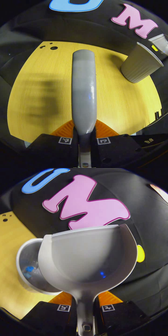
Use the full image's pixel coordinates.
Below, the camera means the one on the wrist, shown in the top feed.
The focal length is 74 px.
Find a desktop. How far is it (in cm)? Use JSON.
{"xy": [122, 105], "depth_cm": 32.3}
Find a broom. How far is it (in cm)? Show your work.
Position in the image: (84, 88)
Edge pixels: (71, 109), (96, 108)
Apparent size = √((96 − 71)² + (109 − 108)²) = 25 px
Physical size ≈ 3.8 cm
Distance from the camera = focal length × physical size / apparent size = 74 × 3.8 / 25 = 11.2 cm
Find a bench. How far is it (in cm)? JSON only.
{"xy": [36, 93], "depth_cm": 25.6}
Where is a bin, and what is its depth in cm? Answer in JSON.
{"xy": [140, 66], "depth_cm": 31.9}
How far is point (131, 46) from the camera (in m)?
0.50
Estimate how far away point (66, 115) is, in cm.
24.5
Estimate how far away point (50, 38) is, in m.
0.45
